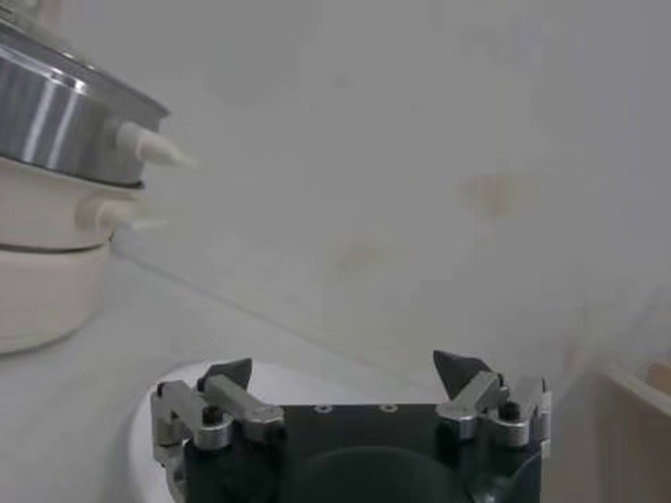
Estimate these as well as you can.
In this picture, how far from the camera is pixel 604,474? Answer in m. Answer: 0.753 m
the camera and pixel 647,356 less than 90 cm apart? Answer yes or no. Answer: Yes
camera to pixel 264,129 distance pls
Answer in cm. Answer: 67.4 cm
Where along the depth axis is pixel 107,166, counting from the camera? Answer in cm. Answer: 33.4 cm
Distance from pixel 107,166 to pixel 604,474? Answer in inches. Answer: 34.3 in
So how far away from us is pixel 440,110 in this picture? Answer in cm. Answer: 66.6 cm
